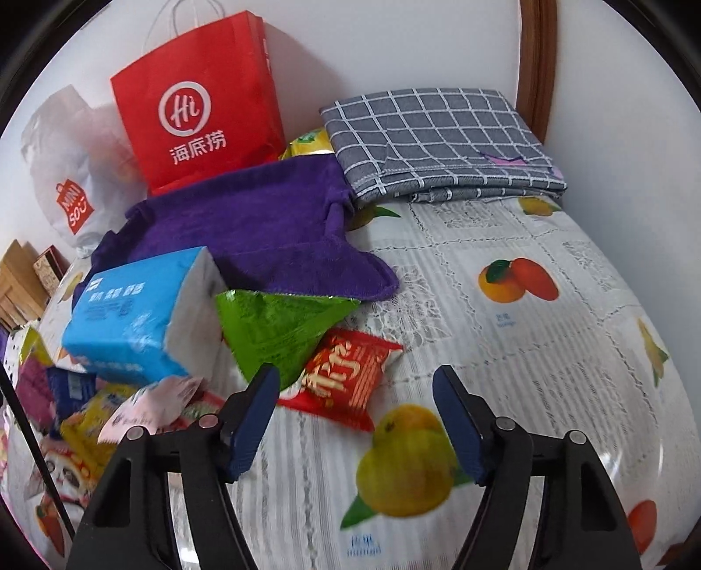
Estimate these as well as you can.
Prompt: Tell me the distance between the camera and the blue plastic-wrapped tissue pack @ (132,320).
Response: 12.6 cm.

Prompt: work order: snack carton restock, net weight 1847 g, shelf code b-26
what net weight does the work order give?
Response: 1847 g

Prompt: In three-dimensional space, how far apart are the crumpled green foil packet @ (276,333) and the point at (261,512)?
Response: 10.2 cm or so.

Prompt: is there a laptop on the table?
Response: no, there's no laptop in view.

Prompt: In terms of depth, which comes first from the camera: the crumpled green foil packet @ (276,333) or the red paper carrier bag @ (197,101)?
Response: I'd say the crumpled green foil packet.

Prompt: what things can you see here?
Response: there's a red paper bag, a white plastic bag, a purple towel, a folded checked cloth, a blue and white pack and a bunch of small colorful packets.

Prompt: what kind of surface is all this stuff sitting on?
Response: it's on a table covered with a pale tablecloth that has fruit printed on it.

